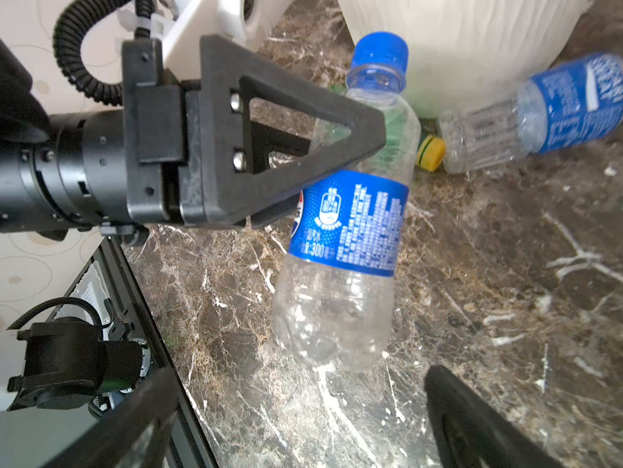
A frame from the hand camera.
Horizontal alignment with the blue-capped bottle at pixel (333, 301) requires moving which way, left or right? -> right
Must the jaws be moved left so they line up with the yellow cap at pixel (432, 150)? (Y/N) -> N
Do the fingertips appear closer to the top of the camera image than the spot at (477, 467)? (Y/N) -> Y
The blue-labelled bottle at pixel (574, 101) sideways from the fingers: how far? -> 21.2 centimetres to the right
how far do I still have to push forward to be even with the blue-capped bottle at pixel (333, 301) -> 3.1 centimetres
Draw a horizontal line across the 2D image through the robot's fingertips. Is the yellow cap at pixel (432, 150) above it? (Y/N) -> Y
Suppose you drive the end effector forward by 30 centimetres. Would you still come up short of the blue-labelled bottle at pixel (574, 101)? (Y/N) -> N
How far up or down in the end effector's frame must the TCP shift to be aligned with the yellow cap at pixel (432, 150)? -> 3.8 centimetres up
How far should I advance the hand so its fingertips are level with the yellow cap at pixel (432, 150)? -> 20.4 centimetres
